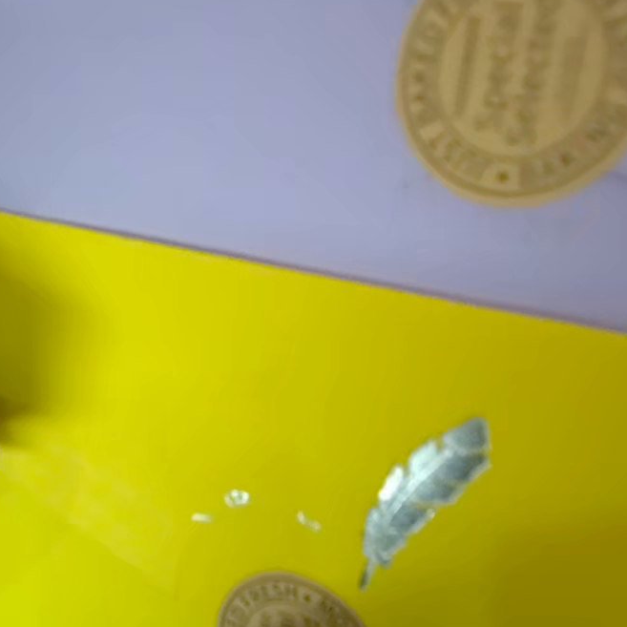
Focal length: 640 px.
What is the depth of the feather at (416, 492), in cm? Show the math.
True span ≈ 2.2 cm
Opposite edges: (364, 543), (488, 424)
Span in the image = √((488 - 364)² + (543 - 424)²) = 172 px
Distance from the camera = focal length · true span / span in the image = 640 · 2.2 / 172 = 8.2 cm
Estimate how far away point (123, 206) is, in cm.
9.1
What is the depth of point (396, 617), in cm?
8.7
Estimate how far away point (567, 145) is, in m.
0.070
